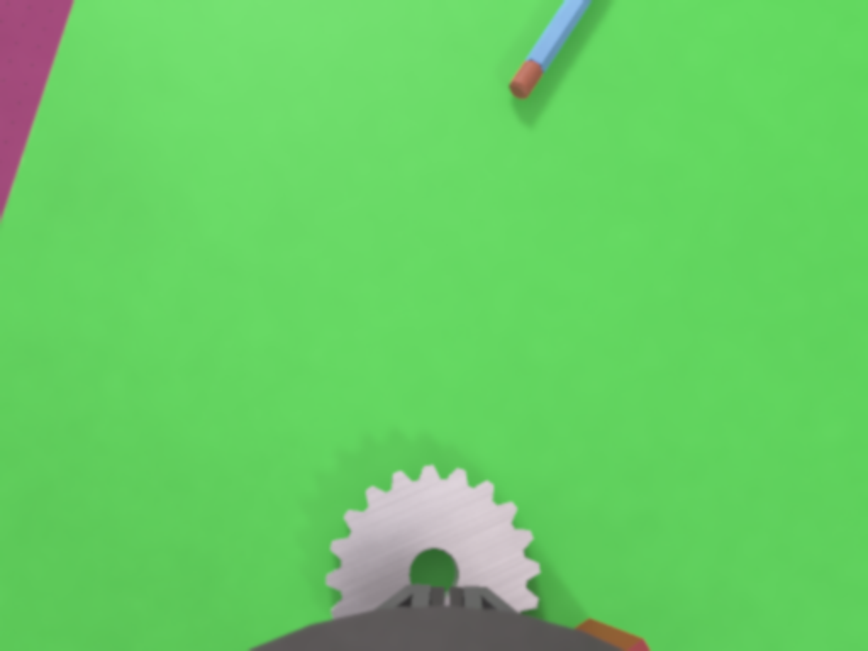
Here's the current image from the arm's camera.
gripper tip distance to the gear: 7.3 cm
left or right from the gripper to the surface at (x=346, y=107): left
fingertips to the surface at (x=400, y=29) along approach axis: 14.9 cm
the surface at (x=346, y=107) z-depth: 23.5 cm
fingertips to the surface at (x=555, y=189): 14.8 cm
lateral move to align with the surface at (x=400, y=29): left 1.7 cm
